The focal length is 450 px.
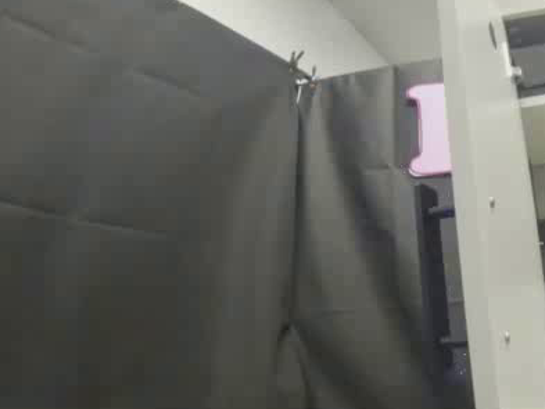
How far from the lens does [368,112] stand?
3.926 feet

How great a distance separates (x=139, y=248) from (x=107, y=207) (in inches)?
4.71

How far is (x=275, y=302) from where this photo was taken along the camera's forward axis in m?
1.13

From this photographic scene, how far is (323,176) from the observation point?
121.3cm

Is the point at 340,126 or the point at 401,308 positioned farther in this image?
the point at 340,126

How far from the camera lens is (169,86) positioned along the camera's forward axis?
1.10 meters

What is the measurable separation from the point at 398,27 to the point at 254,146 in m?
2.55

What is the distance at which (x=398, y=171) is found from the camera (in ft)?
3.55

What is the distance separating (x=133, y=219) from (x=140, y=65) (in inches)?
16.93

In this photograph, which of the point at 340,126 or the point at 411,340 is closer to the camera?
the point at 411,340

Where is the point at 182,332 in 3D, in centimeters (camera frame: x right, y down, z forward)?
(-21.3, 29.5, 92.3)

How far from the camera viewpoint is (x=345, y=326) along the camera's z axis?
3.432ft

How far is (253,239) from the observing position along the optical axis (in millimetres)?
1150

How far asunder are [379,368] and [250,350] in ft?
1.03

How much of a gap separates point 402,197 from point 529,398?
829 millimetres

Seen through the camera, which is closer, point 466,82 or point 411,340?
point 466,82

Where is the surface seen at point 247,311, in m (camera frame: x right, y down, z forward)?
(-0.072, 0.285, 1.059)

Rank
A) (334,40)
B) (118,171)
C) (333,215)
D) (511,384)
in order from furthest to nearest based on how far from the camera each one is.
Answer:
1. (334,40)
2. (333,215)
3. (118,171)
4. (511,384)

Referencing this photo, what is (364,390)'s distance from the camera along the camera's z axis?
38.50 inches

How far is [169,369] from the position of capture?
0.86m

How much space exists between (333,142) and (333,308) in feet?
1.69

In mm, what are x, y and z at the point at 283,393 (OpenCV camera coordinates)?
(-6, 520, 1026)

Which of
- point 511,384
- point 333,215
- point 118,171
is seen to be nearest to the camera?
point 511,384
